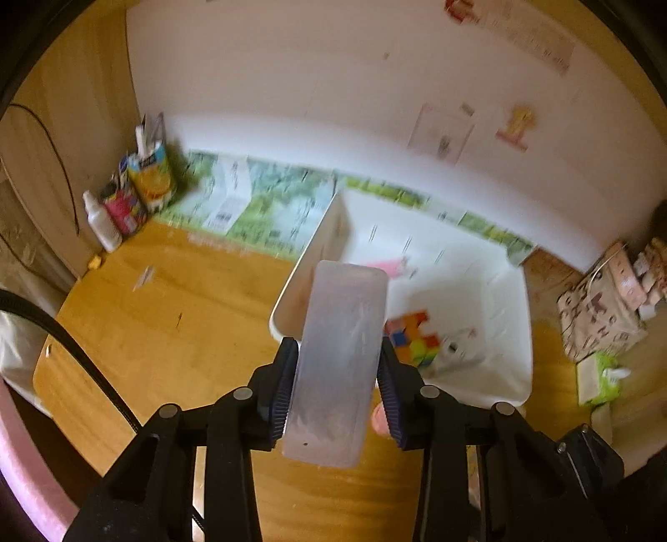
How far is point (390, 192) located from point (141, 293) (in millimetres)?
421

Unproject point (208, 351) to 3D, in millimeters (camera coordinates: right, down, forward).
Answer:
(-161, 93, 292)

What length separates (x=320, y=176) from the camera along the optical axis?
1.231ft

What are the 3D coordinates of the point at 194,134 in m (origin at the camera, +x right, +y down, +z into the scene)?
(-0.251, -0.258, 0.355)

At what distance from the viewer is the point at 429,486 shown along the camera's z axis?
1.62 inches

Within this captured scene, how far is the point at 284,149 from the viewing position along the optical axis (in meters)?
0.353

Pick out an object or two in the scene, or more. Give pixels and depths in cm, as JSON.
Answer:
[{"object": "wooden table", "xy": [167, 334], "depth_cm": 29.4}, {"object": "frosted plastic case", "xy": [340, 359], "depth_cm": 9.4}, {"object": "colour cube", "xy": [413, 338], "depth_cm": 27.3}]

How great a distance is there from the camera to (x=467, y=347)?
30.9cm

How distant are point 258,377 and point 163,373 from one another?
28.1cm

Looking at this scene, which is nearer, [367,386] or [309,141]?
[367,386]

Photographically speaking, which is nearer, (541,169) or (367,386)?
(367,386)

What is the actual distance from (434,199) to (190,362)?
412 mm

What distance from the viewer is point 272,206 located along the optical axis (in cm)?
44.3

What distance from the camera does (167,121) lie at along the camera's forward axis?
1.095 ft

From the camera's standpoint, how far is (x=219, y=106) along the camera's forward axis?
30.5 centimetres

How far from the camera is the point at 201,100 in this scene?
0.297 meters

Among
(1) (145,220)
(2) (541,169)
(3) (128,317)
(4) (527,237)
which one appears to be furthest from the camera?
(1) (145,220)

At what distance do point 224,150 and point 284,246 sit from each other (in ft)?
0.672
